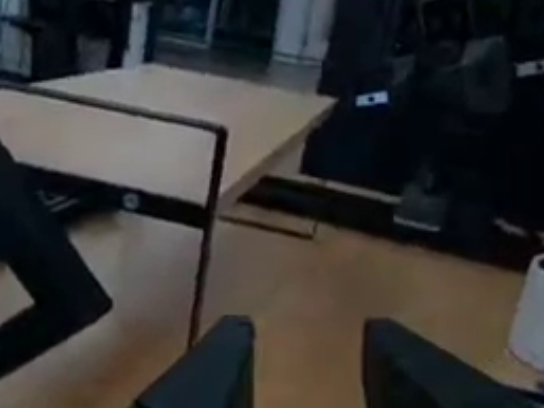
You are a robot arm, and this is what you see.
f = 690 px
What's the camera's distance to the point at (462, 98)? 54.8 cm from the camera.
So how far away from us is the point at (96, 286) in this picture? 24.3 cm.
distance camera the point at (492, 286) Close to 64.2 cm.
For the point at (15, 261) and the point at (282, 184), which is farther from the camera? The point at (282, 184) is the farther one.
Guess how far the point at (407, 292) is from the lens. I'd say 59.4 cm.
Give me the direct distance from the point at (462, 98) to the point at (144, 326). About 30.1 cm.
Quick one: depth of the point at (144, 326)? I'd estimate 47.0 cm.
I'd like to know the distance between the point at (282, 184) and the point at (96, 286). They're about 58.1 cm apart.
